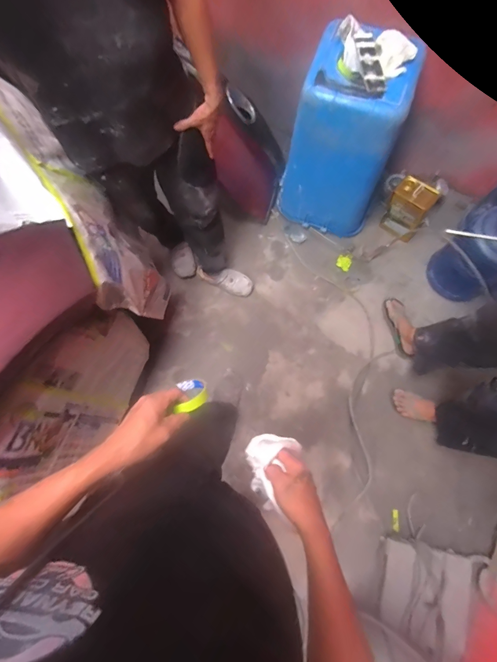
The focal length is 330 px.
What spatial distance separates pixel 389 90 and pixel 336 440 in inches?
46.48

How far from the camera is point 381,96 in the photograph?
1030mm

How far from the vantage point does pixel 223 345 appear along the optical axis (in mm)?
1426

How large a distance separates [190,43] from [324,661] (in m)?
1.120

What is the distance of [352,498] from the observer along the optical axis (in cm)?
123.8

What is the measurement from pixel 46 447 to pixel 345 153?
1353 millimetres

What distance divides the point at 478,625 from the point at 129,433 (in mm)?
1437

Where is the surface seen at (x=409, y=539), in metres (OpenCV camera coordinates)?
(0.583, 0.757, 1.197)

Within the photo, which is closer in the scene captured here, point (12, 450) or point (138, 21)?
point (138, 21)

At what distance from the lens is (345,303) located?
57.73 inches

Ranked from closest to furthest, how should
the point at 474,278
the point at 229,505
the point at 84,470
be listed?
the point at 84,470
the point at 229,505
the point at 474,278

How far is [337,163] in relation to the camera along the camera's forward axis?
1.294 m

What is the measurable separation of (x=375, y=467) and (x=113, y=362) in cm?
104.2

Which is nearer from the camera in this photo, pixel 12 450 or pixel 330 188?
pixel 12 450

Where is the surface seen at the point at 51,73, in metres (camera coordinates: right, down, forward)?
(-0.379, -0.497, 0.636)

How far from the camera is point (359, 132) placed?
1146 mm

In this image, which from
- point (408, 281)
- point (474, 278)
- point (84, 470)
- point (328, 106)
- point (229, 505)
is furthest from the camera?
point (408, 281)

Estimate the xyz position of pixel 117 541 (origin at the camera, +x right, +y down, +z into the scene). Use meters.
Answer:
(-0.211, 0.341, 0.533)

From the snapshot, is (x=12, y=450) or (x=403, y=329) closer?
(x=12, y=450)

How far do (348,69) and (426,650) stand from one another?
6.177 ft

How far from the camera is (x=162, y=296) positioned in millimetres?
1195

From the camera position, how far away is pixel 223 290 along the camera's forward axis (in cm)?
143.3

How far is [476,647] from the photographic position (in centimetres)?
110.6
